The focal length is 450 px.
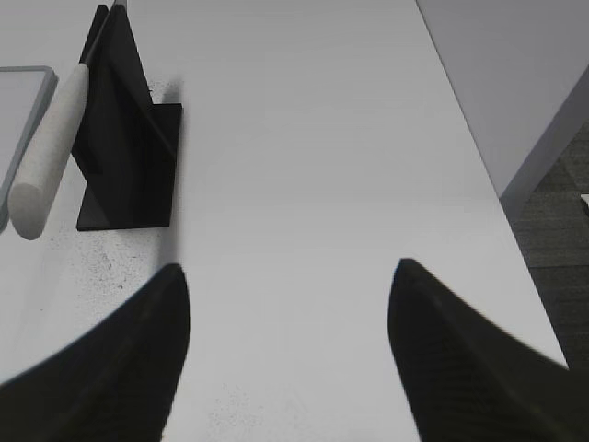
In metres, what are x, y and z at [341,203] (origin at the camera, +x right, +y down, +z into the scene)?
(0.043, -0.001, 0.423)

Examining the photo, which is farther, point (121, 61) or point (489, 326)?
point (121, 61)

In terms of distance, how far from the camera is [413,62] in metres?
0.549

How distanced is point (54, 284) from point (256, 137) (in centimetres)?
22.7

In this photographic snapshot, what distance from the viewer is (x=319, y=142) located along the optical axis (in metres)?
0.467

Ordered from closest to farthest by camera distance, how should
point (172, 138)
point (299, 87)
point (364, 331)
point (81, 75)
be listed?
point (81, 75) → point (364, 331) → point (172, 138) → point (299, 87)

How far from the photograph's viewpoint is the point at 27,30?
0.558m

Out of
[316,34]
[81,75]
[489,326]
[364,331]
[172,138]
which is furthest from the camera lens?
[316,34]

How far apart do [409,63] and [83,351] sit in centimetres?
53.6

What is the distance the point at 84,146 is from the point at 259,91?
237mm

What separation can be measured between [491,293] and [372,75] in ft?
0.931

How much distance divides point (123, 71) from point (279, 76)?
195 millimetres

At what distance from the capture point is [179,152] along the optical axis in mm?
453

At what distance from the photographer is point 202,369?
332 mm

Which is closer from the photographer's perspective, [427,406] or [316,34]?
[427,406]

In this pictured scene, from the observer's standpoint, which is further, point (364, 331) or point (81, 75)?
point (364, 331)

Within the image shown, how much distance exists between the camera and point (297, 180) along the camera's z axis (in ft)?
1.431

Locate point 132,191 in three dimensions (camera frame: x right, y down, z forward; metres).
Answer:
(-0.142, -0.011, 0.394)

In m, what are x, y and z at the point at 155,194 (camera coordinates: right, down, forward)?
(-0.129, -0.008, 0.417)

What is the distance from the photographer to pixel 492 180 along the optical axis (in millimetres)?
446

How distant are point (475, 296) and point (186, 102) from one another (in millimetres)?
349

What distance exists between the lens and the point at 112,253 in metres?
0.384

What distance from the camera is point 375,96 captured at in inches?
20.13
